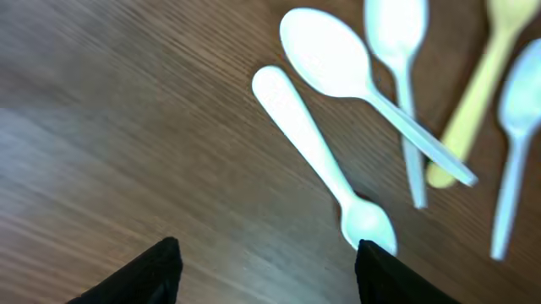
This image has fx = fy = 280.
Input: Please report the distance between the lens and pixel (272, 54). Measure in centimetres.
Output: 16.5 centimetres
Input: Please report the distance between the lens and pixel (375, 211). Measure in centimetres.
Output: 19.5 centimetres
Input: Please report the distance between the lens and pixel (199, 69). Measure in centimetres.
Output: 16.3 centimetres
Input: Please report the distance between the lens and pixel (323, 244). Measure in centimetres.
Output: 20.3 centimetres
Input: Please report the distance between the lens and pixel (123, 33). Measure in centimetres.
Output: 15.3 centimetres
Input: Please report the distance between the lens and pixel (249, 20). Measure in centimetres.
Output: 15.9 centimetres
